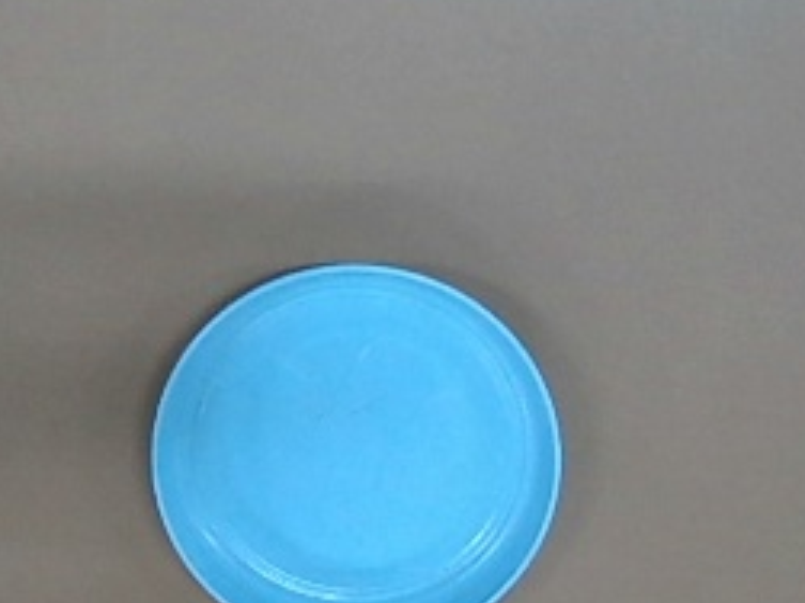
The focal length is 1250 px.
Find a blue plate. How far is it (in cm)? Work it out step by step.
Position in the image: (360, 447)
Opposite edges: (155, 458), (559, 458)
Apparent size = 559 - 155 = 404 px
Physical size: about 19.6 cm
Distance from the camera = focal length * physical size / apparent size = 1250 * 19.6 / 404 = 60.6 cm
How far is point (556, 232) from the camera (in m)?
0.601
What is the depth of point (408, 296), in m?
0.603
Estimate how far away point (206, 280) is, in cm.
61.2
